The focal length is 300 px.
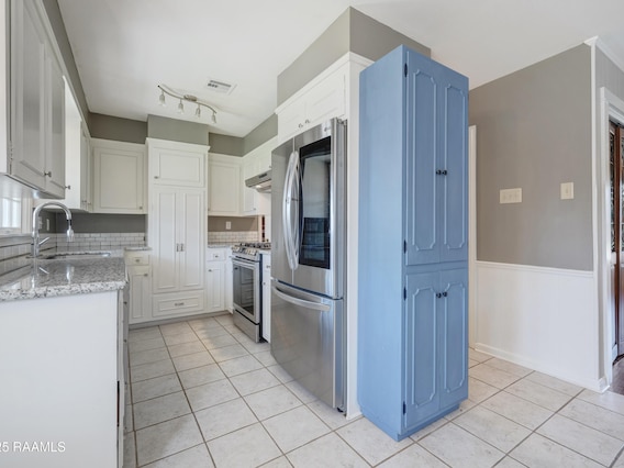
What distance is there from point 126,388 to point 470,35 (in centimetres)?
350

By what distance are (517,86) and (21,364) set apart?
359cm

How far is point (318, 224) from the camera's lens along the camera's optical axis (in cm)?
203

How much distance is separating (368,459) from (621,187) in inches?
120

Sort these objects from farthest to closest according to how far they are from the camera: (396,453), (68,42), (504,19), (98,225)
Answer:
(98,225) → (68,42) → (504,19) → (396,453)

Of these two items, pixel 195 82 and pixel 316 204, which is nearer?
pixel 316 204

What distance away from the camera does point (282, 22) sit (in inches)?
83.6

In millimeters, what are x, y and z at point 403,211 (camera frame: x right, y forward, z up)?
(497, 1628, 121)

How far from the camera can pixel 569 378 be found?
7.38ft

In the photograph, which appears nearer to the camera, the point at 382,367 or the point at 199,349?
the point at 382,367

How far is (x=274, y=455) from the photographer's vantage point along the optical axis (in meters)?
1.59

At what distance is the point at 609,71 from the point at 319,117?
7.50 feet

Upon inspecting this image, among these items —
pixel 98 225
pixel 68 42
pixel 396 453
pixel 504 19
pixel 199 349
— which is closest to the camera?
pixel 396 453

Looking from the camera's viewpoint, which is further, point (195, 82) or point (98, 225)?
point (98, 225)

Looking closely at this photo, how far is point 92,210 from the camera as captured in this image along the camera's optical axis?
3788 millimetres

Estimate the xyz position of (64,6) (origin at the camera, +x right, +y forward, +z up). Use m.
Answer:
(-1.61, 2.04, 1.49)

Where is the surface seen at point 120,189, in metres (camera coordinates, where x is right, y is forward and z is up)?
(-2.43, 3.95, 0.57)

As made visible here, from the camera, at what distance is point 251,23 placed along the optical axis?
2.15m

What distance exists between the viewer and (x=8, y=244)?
223cm

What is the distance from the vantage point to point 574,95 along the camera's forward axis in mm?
2230

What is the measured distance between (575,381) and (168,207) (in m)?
4.36

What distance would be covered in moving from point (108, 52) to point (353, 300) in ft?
9.18

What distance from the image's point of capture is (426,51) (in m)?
2.39
